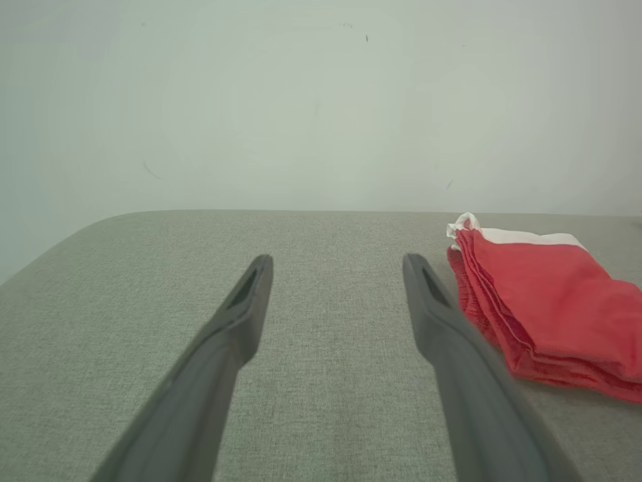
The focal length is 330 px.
Of point (x=30, y=448) and point (x=592, y=39), which sits deeper in the scene?
A) point (x=30, y=448) B) point (x=592, y=39)
Answer: B) point (x=592, y=39)
Which one is less deep in the scene, point (x=192, y=384) or point (x=57, y=59)?
A) point (x=57, y=59) B) point (x=192, y=384)
Answer: B) point (x=192, y=384)
Based on this photo, what's the distance between point (x=192, y=384) and point (x=30, y=448)?
A) 216 mm B) 123 mm C) 380 mm
Answer: A) 216 mm
How much further from the lens than point (x=91, y=446) is point (x=349, y=165)?
A) 1441 mm B) 809 mm C) 454 mm
Answer: C) 454 mm
Estimate the distance between the camera and point (x=337, y=371).
A) 231 mm B) 109 mm
Answer: A) 231 mm
